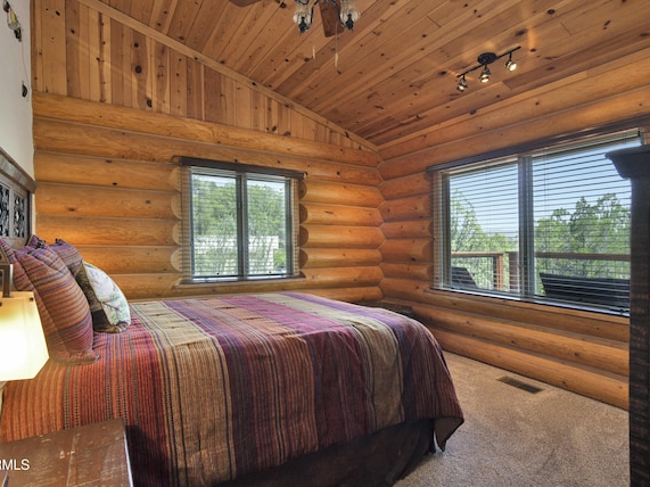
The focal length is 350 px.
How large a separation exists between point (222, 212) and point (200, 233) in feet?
1.08

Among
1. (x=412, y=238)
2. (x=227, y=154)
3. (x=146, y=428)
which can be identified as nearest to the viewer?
(x=146, y=428)

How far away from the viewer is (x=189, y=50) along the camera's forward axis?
3409mm

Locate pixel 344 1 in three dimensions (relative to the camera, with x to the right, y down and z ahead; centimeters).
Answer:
(9, -119, 172)

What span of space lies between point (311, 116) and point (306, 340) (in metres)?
3.22

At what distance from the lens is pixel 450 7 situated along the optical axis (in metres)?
2.47

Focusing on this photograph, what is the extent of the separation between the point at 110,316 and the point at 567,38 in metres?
3.41

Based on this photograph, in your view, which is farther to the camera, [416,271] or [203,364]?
[416,271]

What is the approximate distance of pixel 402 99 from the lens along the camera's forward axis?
11.8 feet

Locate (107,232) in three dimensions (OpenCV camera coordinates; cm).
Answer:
(-194, -10, 303)

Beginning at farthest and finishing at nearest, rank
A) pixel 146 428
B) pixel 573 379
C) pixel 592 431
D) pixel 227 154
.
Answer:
pixel 227 154 → pixel 573 379 → pixel 592 431 → pixel 146 428

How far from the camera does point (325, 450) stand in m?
1.60

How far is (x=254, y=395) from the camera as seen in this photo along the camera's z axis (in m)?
1.42

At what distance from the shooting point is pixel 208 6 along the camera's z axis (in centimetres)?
280

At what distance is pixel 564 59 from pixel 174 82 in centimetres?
335

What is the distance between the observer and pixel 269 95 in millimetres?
3877

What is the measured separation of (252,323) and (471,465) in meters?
1.40

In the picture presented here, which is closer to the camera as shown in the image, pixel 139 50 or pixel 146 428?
pixel 146 428

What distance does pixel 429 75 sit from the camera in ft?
10.5

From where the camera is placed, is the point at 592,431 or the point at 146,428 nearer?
the point at 146,428

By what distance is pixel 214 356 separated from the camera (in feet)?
4.61

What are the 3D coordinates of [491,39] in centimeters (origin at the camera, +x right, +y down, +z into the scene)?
(124, -153, 265)

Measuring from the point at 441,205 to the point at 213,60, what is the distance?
2.87m
